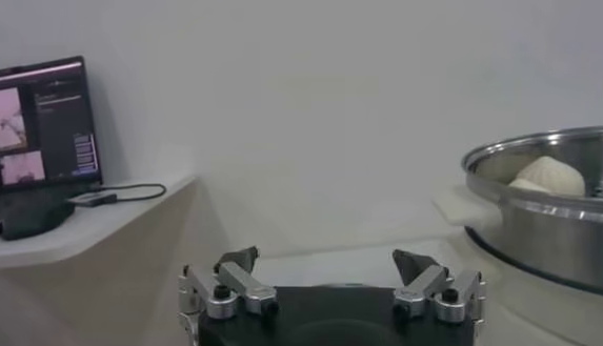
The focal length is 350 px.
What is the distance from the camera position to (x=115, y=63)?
705 millimetres

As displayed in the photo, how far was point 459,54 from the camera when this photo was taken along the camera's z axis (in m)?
0.611

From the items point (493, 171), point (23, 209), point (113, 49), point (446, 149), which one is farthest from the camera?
point (113, 49)

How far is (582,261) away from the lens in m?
0.250

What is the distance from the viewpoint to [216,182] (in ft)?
2.381

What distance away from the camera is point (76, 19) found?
698 mm

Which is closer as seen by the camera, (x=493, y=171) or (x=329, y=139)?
(x=493, y=171)

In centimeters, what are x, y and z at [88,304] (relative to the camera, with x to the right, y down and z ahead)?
(-50.6, 31.3, 83.9)

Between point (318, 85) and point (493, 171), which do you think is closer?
point (493, 171)

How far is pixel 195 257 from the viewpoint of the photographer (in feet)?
2.526

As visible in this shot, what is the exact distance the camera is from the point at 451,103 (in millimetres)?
630

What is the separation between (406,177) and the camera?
0.668 meters

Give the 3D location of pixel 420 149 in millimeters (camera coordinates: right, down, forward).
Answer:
(228, -44, 654)

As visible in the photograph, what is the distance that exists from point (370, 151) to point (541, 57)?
0.343 m

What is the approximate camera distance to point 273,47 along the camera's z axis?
0.655 meters

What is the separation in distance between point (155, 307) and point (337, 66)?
67.5 cm

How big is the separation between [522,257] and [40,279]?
39.33 inches

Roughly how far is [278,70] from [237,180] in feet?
0.768

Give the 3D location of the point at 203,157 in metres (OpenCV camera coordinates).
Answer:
(-0.200, -0.033, 0.718)

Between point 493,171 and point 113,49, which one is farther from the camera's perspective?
point 113,49

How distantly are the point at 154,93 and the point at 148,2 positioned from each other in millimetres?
171

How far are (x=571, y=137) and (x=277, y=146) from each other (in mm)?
474

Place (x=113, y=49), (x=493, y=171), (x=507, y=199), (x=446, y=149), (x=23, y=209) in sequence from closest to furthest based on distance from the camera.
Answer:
(x=507, y=199) → (x=493, y=171) → (x=23, y=209) → (x=446, y=149) → (x=113, y=49)
